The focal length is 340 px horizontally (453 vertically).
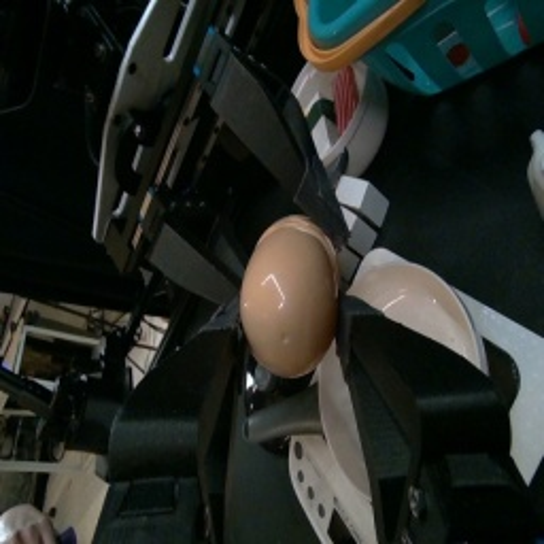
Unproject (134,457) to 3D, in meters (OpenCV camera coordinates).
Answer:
(-0.029, 0.029, 0.070)

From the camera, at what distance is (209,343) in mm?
103

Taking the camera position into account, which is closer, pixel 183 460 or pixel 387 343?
pixel 183 460

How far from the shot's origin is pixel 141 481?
0.230 feet

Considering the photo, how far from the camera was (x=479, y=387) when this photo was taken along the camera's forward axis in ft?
0.247

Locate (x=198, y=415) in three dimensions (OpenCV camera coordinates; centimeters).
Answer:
(-1.6, 2.3, 7.2)

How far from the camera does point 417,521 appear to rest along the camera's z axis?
77mm

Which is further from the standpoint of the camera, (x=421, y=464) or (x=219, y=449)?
(x=219, y=449)

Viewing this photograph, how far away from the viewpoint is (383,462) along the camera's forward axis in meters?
0.104

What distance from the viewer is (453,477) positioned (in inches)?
2.73

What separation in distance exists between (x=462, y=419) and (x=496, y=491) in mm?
11

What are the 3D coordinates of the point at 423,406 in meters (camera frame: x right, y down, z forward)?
(0.033, 0.022, 0.073)

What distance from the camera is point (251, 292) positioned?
119mm

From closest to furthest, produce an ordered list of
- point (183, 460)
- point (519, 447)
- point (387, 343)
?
point (183, 460)
point (387, 343)
point (519, 447)

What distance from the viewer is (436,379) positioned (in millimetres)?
79

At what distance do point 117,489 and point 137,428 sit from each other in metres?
0.010

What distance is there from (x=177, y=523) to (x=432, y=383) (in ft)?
0.198

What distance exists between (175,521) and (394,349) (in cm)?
6.4

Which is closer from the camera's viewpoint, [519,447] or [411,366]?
[411,366]

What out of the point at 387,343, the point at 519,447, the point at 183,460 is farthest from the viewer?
the point at 519,447

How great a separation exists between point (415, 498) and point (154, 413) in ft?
0.204

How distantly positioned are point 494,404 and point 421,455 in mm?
18

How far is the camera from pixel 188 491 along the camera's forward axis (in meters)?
0.070
